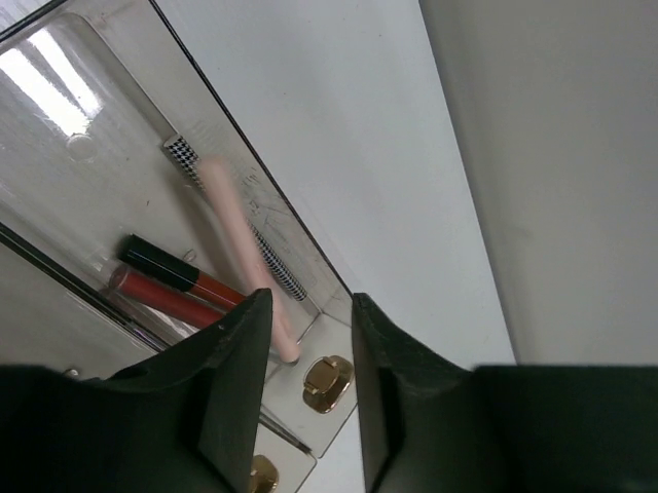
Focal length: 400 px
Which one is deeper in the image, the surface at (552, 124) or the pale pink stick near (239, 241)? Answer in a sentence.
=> Comparing how far the pale pink stick near (239, 241) and the surface at (552, 124) are from the camera, the farther is the surface at (552, 124).
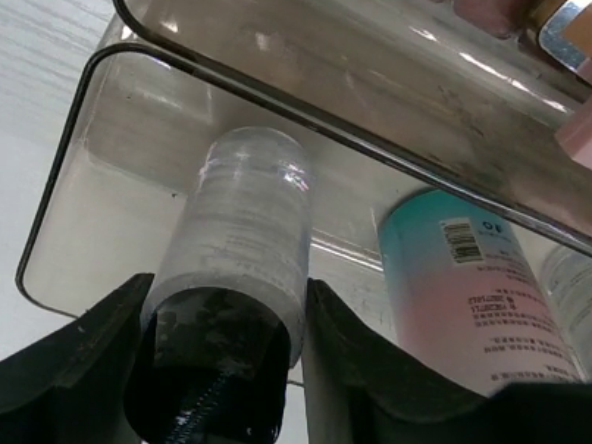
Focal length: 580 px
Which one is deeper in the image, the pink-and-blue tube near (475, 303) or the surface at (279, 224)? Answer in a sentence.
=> Comparing how far the surface at (279, 224) and the pink-and-blue tube near (475, 303) are from the camera, the farther is the pink-and-blue tube near (475, 303).
